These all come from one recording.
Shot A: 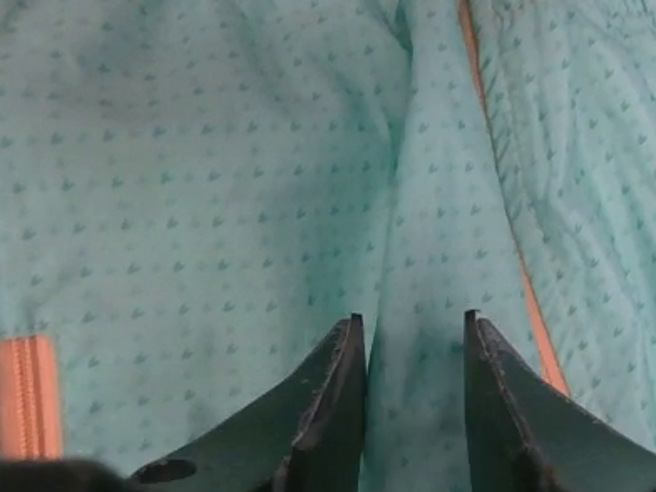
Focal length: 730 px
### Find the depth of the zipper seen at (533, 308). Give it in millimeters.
Approximately 169 millimetres

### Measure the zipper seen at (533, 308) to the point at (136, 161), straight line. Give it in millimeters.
Approximately 95 millimetres

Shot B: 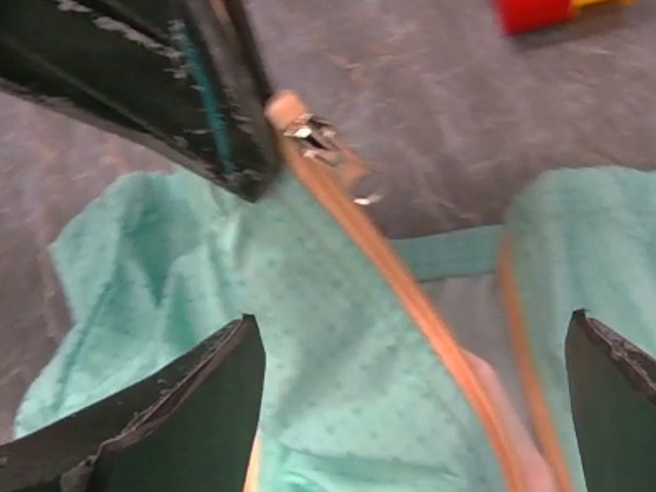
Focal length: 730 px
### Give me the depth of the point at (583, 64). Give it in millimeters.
Approximately 330 millimetres

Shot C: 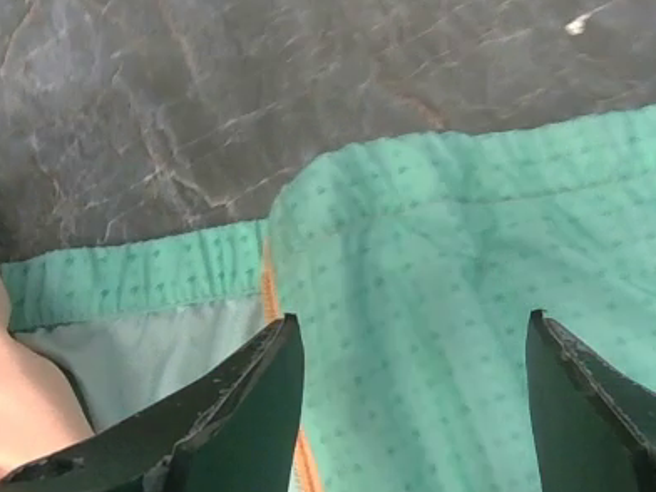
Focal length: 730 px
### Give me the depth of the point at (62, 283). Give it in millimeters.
Approximately 206 millimetres

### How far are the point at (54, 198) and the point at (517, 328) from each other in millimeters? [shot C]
Approximately 137 millimetres

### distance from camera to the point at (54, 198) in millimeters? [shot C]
Approximately 220 millimetres

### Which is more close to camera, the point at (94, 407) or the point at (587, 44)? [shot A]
The point at (94, 407)

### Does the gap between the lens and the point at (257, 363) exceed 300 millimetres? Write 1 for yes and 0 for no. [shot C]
0

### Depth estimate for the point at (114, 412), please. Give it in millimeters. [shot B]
Approximately 99 millimetres

